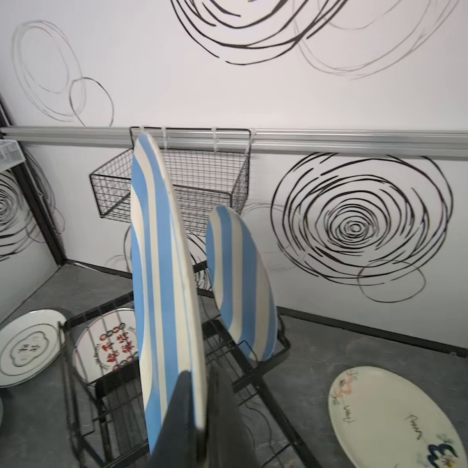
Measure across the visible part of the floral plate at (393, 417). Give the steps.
Physical size ≈ 19.9 cm
Opposite edges: (329, 416), (447, 416)
Size in pixels = 447 - 329 = 118 px
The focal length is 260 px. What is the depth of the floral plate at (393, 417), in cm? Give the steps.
Depth = focal length × physical size / size in pixels = 260 × 19.9 / 118 = 43.8 cm
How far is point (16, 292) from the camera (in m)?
0.820
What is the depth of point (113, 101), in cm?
58.2
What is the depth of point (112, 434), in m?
0.479
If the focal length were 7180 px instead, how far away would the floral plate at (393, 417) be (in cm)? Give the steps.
Depth = focal length × physical size / size in pixels = 7180 × 19.9 / 118 = 1210.9 cm
